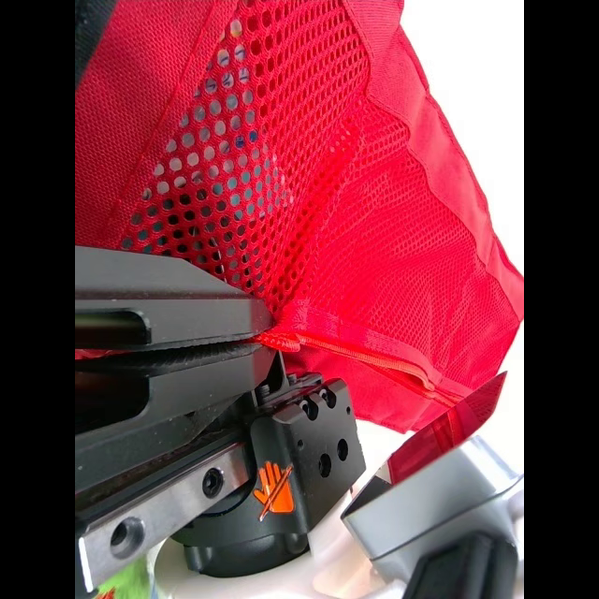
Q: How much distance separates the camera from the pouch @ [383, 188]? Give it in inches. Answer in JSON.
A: {"estimate_in": 5.7}
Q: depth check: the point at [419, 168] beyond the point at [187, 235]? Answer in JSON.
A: {"estimate": true}
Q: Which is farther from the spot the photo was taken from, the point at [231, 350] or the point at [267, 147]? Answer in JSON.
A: {"estimate": "point at [267, 147]"}
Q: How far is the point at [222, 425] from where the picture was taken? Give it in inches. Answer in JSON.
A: {"estimate_in": 4.2}
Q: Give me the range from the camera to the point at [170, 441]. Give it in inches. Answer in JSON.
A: {"estimate_in": 2.4}
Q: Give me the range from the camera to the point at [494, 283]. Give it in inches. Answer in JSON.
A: {"estimate_in": 9.0}
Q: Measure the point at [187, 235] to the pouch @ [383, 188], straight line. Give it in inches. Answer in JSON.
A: {"estimate_in": 3.3}
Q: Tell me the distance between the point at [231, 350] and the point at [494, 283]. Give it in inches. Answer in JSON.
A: {"estimate_in": 8.1}
